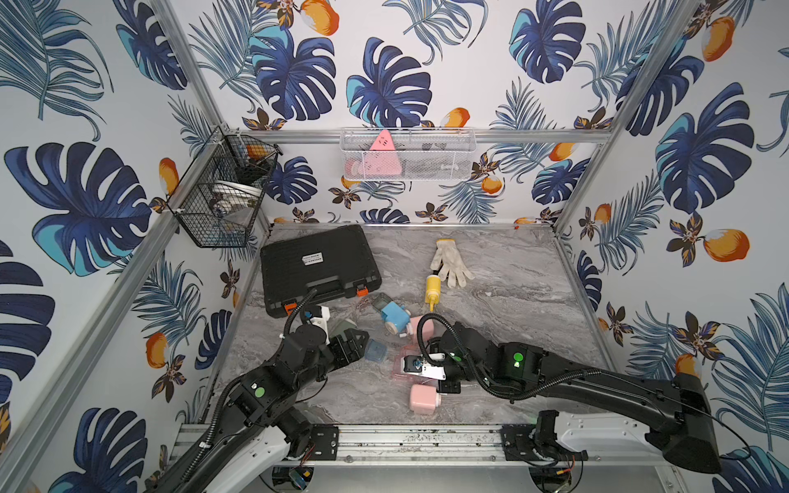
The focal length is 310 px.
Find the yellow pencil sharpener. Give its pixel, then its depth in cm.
(433, 293), 95.6 cm
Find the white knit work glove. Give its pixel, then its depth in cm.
(453, 267), 108.2 cm
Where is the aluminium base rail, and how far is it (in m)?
(462, 445), 0.773 m
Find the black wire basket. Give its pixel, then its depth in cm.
(217, 201), 85.7 cm
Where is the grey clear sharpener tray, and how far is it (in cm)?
(381, 300), 101.5 cm
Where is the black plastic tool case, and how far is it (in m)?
(300, 271), 1.015 m
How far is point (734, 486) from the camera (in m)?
0.602
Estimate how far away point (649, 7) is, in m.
0.722
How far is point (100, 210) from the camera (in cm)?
56.4
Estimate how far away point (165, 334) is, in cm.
73.1
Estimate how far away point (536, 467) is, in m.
0.672
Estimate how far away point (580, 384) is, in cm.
47.2
